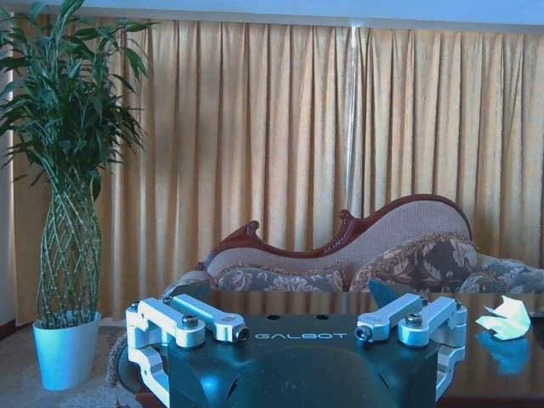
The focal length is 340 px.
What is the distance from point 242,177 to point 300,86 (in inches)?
32.54

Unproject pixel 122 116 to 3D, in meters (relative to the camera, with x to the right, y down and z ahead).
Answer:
(-0.873, -0.536, 1.931)

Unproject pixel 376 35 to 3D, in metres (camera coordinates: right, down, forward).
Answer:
(0.806, -1.350, 2.591)

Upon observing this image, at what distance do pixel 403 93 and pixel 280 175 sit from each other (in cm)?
117.5

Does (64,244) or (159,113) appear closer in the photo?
(64,244)

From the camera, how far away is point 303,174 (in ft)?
8.446

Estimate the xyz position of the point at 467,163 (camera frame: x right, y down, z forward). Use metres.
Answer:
(1.543, -0.358, 2.652)

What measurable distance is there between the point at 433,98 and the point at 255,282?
2045mm

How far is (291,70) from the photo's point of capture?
2.560 meters

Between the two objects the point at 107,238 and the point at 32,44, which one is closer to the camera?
the point at 32,44

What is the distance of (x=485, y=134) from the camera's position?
105.11 inches

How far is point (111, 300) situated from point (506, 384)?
2646mm

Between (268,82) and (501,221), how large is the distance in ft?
7.082

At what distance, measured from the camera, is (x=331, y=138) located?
2.558 metres

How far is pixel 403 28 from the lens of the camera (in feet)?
8.524

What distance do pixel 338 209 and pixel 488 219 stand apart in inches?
48.13

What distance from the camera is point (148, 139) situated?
2528 mm

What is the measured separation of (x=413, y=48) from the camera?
261.6 centimetres

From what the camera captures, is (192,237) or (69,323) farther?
(192,237)

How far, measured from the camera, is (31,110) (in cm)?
168.1

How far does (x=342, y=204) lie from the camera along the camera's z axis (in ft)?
8.515
